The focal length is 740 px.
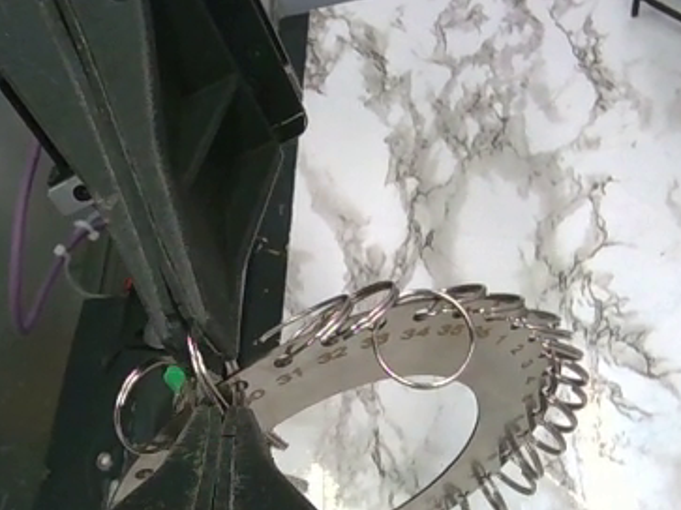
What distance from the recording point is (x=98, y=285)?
56.5 centimetres

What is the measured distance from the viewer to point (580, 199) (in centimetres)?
51.3

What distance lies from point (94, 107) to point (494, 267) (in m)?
0.38

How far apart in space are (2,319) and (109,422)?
0.509 ft

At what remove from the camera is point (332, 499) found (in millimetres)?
424

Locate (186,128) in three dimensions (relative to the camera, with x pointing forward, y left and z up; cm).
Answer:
(17.4, 3.6, 3.0)

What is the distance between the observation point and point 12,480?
1.565 ft

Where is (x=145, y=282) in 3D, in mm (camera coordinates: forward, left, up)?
(144, 39, -5)

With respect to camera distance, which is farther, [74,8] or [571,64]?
[571,64]

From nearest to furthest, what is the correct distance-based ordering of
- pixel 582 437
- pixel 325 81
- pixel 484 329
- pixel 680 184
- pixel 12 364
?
1. pixel 484 329
2. pixel 582 437
3. pixel 680 184
4. pixel 12 364
5. pixel 325 81

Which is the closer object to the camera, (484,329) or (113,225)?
(113,225)

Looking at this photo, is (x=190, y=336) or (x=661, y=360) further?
(x=661, y=360)

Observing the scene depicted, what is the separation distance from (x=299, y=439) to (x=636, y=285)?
0.738 feet

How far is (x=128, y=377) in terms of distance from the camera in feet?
1.60

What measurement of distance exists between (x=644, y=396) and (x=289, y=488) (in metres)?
0.37

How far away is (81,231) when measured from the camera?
60.2cm

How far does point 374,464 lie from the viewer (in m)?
0.43

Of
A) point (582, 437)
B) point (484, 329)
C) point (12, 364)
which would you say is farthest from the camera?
point (12, 364)

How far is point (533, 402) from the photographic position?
0.703 ft

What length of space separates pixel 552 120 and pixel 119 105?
17.98 inches

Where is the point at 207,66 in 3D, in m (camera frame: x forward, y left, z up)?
(0.186, 0.033, 0.047)

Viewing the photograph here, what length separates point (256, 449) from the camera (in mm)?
114

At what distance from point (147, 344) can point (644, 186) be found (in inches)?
13.82
